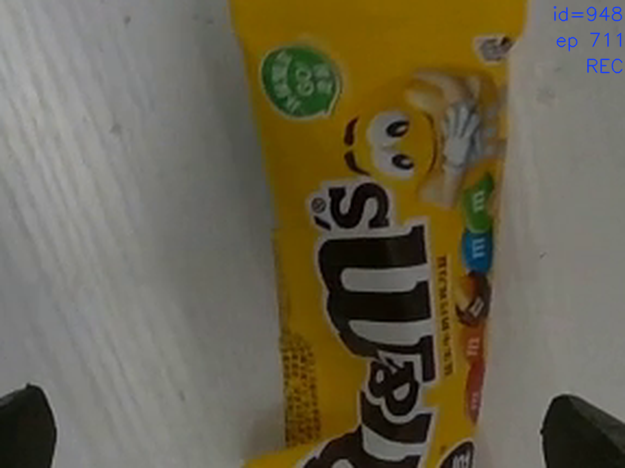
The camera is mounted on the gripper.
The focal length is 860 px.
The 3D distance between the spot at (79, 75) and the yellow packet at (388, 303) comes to 8.5 cm.
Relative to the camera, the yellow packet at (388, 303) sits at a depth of 17.7 cm.
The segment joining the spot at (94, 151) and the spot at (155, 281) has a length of 3.3 cm.
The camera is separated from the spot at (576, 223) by 20.3 cm.
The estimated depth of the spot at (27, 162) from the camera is 19.8 cm.
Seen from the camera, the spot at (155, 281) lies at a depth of 20.5 cm.
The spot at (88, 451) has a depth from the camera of 21.5 cm.
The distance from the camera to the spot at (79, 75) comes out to 19.4 cm.
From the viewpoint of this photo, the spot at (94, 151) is 19.7 cm away.
